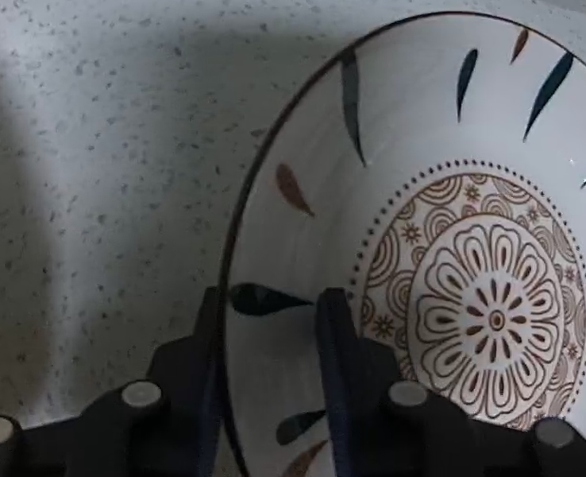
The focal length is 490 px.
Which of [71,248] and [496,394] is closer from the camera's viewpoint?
[71,248]

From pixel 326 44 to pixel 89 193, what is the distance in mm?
97

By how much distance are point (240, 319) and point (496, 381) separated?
0.110m

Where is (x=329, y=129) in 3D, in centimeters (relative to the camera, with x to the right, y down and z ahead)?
(1.0, -3.1, 13.6)

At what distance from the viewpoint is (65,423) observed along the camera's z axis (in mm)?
76

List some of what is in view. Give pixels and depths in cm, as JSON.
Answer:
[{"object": "mandala plate", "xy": [474, 195], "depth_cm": 17.1}]

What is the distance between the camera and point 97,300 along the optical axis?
127mm

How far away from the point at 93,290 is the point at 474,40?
0.147 metres

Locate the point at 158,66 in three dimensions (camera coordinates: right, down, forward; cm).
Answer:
(-4.3, -5.3, 14.2)

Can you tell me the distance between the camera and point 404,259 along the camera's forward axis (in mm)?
158

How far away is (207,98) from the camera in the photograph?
0.480ft

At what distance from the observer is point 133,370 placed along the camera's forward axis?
0.418 ft

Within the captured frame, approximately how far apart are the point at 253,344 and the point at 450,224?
0.290 ft

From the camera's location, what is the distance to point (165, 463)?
0.071m

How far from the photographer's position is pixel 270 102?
153 mm

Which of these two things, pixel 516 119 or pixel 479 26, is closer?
pixel 479 26

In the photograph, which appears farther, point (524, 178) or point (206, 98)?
point (524, 178)

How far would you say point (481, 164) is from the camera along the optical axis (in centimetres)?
17.3
